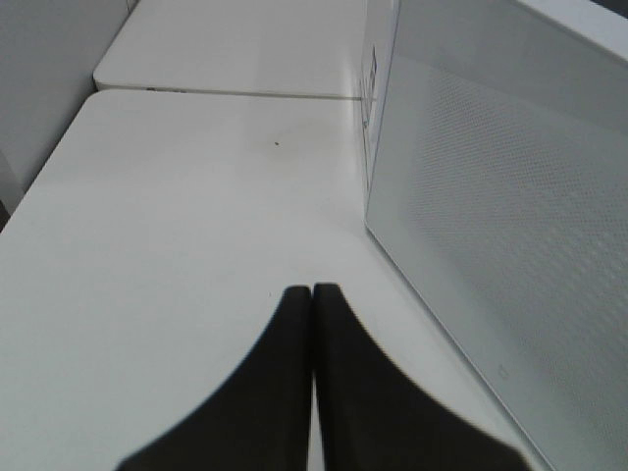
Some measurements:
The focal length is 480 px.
How far away does pixel 598,249 sit from the point where this was shot? Answer: 0.237 m
What's the camera depth reading for pixel 101,40? Answer: 0.663 m
Which is more close to camera, pixel 112,345 or pixel 105,161? Answer: pixel 112,345
Determine whether pixel 87,257 is located at a distance greater than 0.2 m from the camera. (Y/N) Answer: Y
dist pixel 105,161 to pixel 101,40? Answer: 0.232 m
